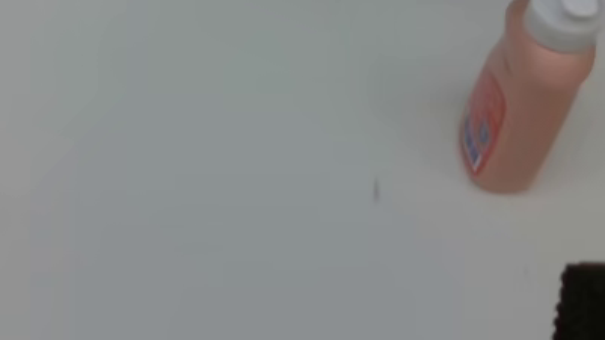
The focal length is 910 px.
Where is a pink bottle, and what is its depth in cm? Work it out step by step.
Pixel: (522, 95)
Edges: (485, 65), (571, 102)
Apparent size = √((571 - 485)² + (102 - 65)²) = 94 px
Physical size ≈ 3.8 cm
Distance = focal length · physical size / apparent size = 910 · 3.8 / 94 = 36.8 cm
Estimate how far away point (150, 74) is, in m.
0.452
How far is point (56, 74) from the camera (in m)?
0.451
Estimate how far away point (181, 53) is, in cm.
46.1
